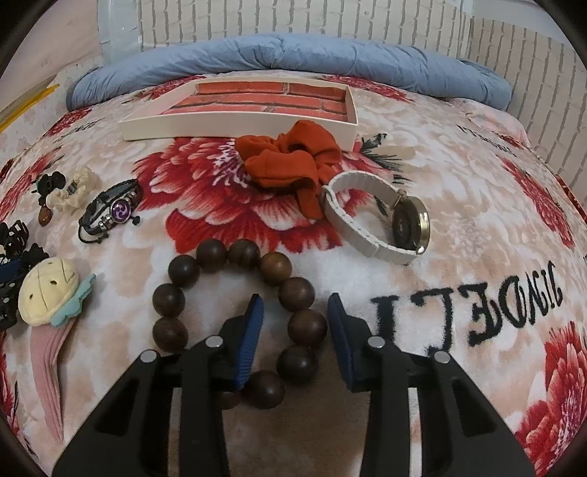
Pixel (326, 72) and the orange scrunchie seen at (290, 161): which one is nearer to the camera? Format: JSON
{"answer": "orange scrunchie seen at (290, 161)"}

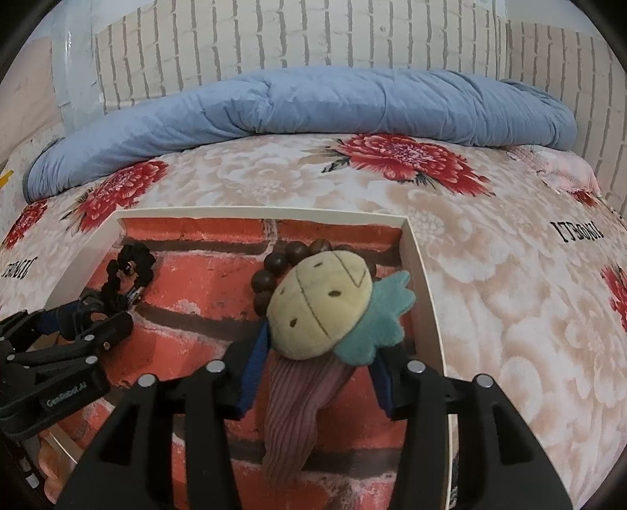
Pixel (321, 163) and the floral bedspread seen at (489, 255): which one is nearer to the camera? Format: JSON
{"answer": "floral bedspread seen at (489, 255)"}

